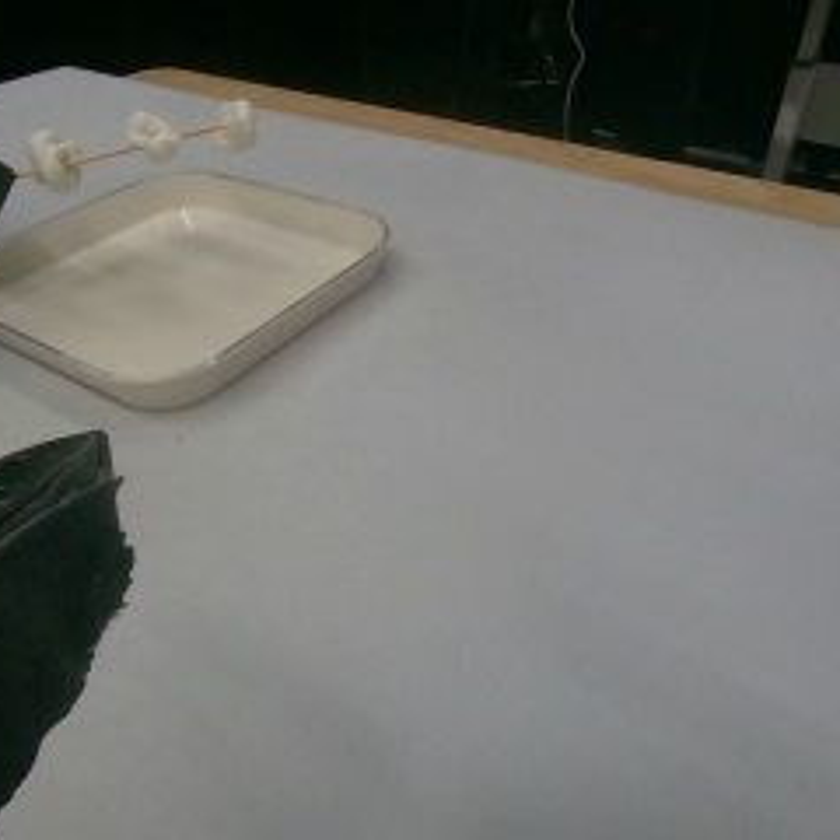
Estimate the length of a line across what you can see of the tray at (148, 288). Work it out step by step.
Real span ~ 15.6 cm
Edges: (23, 352), (358, 210)
Span in the image = sqrt((358 - 23)**2 + (352 - 210)**2) = 364 px
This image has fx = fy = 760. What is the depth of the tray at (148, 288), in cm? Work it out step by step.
Distance from the camera = focal length * real span / span in the image = 760 * 15.6 / 364 = 32.6 cm
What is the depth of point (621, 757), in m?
0.167
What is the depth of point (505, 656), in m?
0.187
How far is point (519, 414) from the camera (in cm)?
26.1
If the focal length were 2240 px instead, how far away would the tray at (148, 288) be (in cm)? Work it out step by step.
Distance from the camera = focal length * real span / span in the image = 2240 * 15.6 / 364 = 96.0 cm
